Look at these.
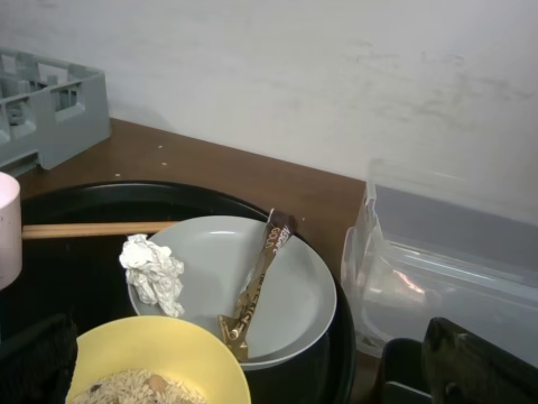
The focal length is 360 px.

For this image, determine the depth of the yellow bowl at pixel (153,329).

23.8 centimeters

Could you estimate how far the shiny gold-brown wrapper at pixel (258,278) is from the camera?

32.5 centimeters

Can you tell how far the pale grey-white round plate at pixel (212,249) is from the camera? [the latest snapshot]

38.3 centimeters

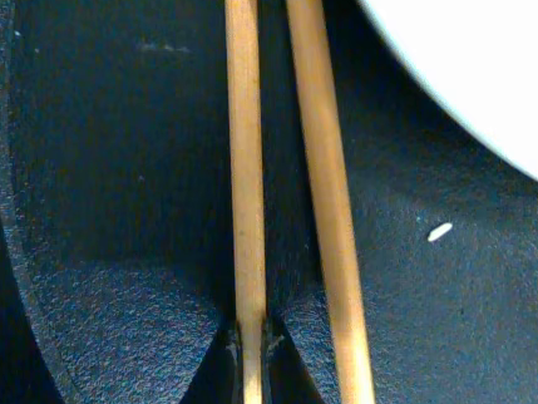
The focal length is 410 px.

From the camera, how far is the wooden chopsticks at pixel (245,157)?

9.9 centimeters

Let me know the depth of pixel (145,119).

9.7 centimeters

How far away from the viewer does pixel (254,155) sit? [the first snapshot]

64.1 centimeters

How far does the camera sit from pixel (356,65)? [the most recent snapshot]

10.2 centimeters

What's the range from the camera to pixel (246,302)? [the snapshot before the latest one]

31.0 centimeters

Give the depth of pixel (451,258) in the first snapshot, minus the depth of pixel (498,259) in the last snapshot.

34.6 centimeters

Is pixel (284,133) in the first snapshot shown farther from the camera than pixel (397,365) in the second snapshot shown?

yes

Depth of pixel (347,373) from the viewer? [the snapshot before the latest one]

27.4 centimeters

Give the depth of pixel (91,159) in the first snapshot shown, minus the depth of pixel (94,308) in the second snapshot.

41.9 centimeters

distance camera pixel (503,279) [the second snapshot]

11.1 centimeters

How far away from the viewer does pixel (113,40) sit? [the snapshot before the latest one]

61.0 centimeters

